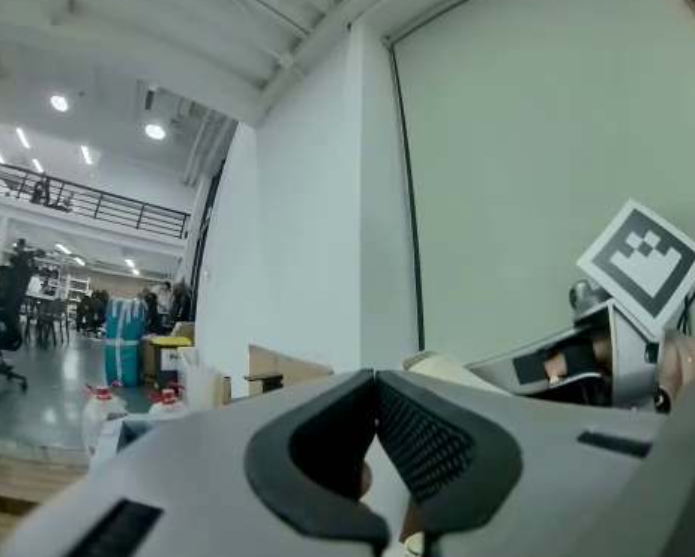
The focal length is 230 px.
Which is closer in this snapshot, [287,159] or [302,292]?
[302,292]

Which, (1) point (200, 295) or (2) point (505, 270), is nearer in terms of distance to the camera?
(2) point (505, 270)

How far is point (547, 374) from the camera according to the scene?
112 mm

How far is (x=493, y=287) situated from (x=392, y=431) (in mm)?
537

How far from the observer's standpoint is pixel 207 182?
19.556 ft

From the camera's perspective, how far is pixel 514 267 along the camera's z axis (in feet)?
1.530

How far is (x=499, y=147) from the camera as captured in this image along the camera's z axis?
508mm

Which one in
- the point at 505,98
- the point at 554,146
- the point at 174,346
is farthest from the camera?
the point at 174,346

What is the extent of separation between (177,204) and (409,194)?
733.3 centimetres

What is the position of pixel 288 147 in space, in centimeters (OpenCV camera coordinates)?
(-32.2, -68.0, 107.5)

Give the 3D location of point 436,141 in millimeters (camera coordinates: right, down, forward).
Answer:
(303, -481, 670)

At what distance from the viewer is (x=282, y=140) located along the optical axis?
1.180m

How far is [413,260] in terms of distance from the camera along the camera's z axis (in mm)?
687

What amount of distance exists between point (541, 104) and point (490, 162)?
257 millimetres

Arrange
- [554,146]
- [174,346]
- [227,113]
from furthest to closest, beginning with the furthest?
1. [174,346]
2. [227,113]
3. [554,146]

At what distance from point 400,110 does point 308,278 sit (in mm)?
814

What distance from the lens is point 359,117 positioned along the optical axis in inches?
24.77

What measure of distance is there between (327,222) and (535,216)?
58.2cm

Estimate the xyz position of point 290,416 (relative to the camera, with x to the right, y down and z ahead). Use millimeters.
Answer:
(-20, 48, 72)

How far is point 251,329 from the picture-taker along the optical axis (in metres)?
1.030

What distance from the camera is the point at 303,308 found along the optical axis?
2.351ft

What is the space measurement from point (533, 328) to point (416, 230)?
0.443m

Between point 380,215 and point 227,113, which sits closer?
point 380,215
